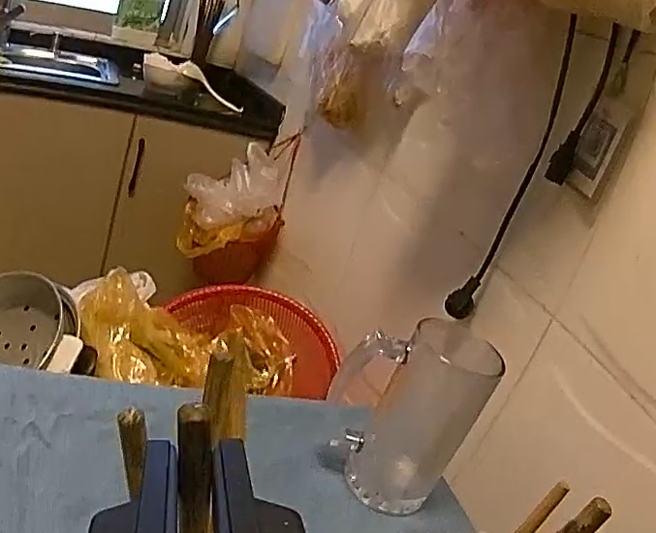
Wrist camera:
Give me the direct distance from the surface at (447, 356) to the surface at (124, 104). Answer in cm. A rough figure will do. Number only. 105
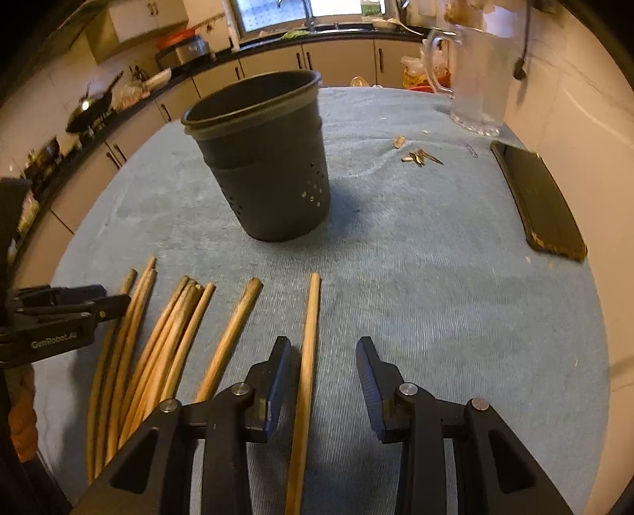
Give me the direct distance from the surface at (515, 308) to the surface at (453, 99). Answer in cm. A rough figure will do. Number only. 29
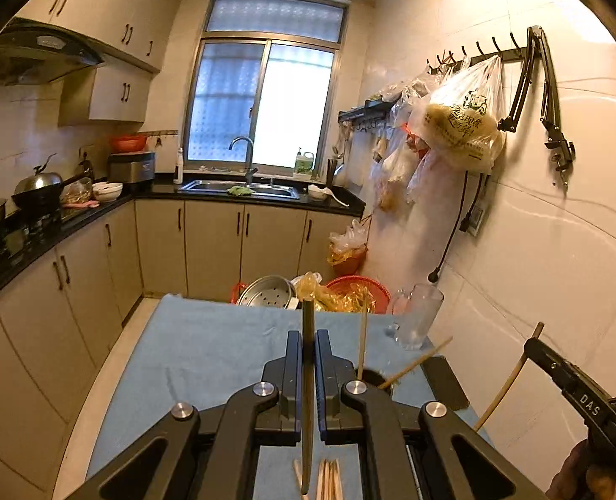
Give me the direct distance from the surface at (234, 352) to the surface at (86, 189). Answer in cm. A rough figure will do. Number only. 132
